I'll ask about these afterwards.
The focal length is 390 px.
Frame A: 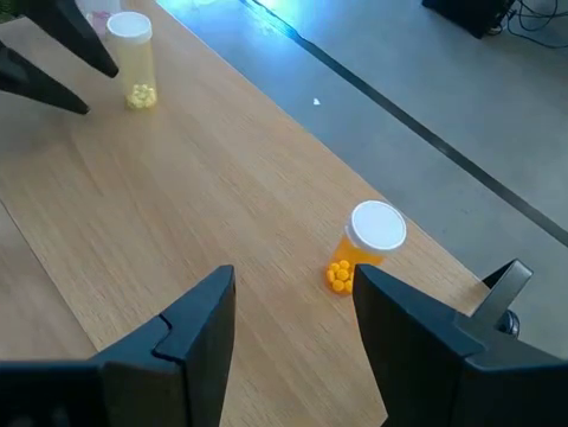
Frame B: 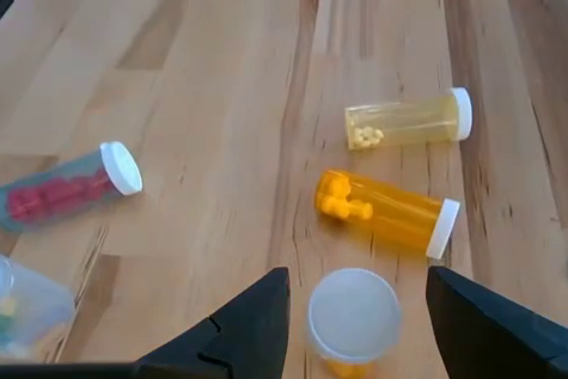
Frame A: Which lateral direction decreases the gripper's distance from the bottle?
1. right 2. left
1
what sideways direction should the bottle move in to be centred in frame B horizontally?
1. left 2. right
1
